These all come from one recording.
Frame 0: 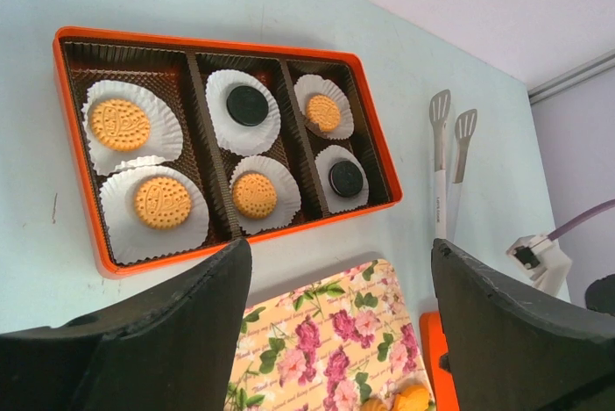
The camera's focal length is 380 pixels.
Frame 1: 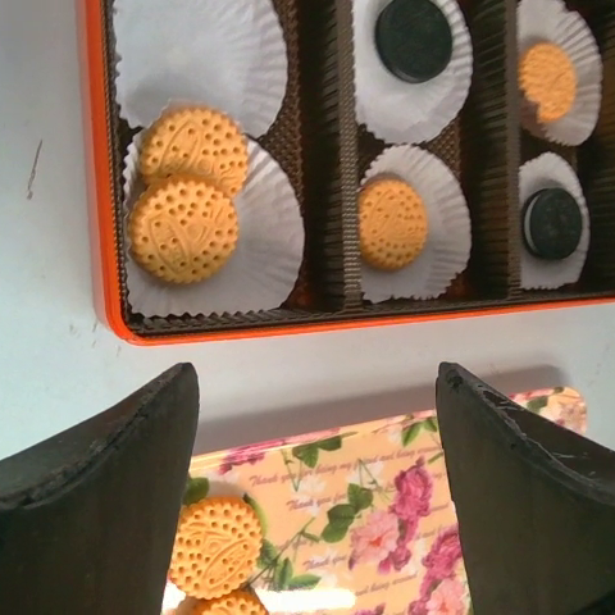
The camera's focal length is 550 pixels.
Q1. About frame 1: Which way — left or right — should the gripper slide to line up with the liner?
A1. right

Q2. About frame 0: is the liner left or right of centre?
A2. left

